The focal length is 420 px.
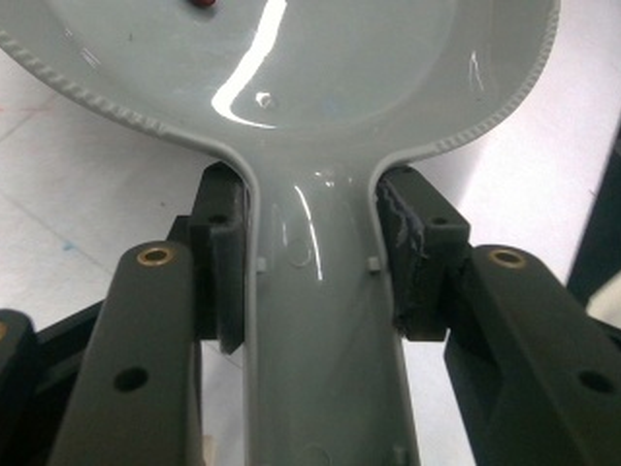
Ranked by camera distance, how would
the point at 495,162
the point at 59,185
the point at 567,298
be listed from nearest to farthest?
the point at 567,298 < the point at 59,185 < the point at 495,162

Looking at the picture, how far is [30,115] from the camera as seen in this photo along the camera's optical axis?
13.9 centimetres

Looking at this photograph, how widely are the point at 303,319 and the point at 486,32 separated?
0.367 ft

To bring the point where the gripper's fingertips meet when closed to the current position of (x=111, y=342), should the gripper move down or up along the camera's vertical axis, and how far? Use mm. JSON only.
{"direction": "down", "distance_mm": 19}

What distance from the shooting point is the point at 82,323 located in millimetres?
69

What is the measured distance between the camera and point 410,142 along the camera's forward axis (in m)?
0.107

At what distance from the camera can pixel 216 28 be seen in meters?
0.121

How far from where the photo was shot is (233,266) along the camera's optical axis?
7.8cm

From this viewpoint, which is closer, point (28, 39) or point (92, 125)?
point (28, 39)

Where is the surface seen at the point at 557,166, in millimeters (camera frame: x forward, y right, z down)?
(199, 112, -30)

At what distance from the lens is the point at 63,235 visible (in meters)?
0.129

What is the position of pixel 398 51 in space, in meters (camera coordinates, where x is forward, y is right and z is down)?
(0.135, 0.028, -0.057)

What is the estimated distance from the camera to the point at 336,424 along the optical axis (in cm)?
7.5

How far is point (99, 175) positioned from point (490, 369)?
129 millimetres

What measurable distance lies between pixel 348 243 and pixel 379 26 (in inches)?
3.40

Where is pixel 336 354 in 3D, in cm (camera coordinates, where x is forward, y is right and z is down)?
(8.0, 0.5, 2.3)

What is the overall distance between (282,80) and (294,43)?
0.014 metres

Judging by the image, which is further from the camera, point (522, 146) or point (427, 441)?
point (522, 146)

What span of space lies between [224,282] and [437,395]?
9.8 cm

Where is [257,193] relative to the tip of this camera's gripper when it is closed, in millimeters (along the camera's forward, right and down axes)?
(-17, -8, -4)

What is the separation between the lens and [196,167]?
0.149 m

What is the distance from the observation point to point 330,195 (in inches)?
3.72

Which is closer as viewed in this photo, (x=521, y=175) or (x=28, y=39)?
(x=28, y=39)

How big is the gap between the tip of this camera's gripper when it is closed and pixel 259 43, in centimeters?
5.5

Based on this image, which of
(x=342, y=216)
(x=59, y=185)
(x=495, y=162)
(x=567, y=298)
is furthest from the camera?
(x=495, y=162)

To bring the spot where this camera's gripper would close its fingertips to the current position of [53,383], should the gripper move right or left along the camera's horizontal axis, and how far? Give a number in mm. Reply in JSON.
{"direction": "left", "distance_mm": 35}
